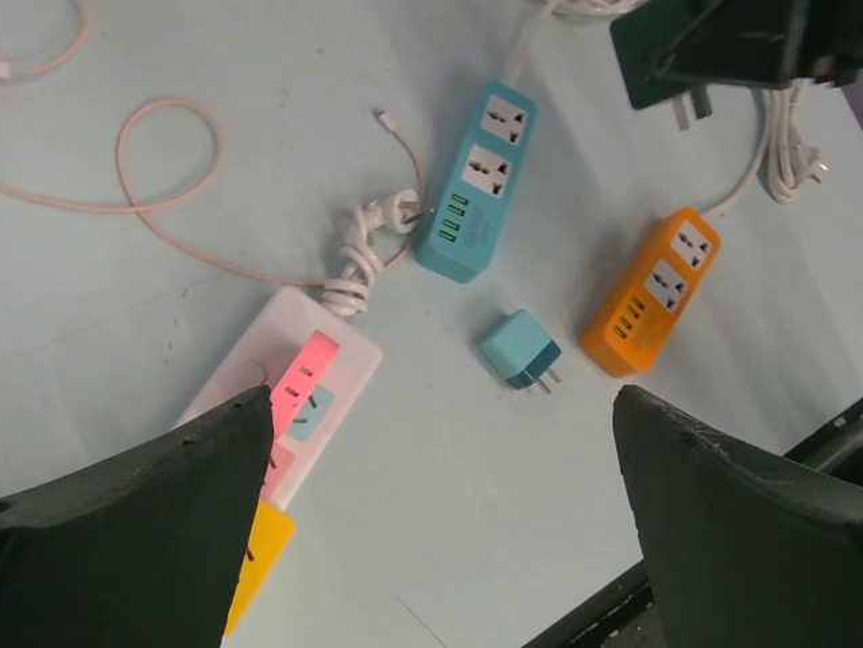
(1) Are both of these false from the camera's view: 'the orange power strip at (627, 331) is right of the gripper' and 'the gripper is left of the orange power strip at (627, 331)'?
Solution: No
(2) For a viewer looking at a mirror reflection of this photo, which item sits on the left-hand side, the orange power strip at (627, 331) or the white power strip at (255, 365)?
Solution: The orange power strip
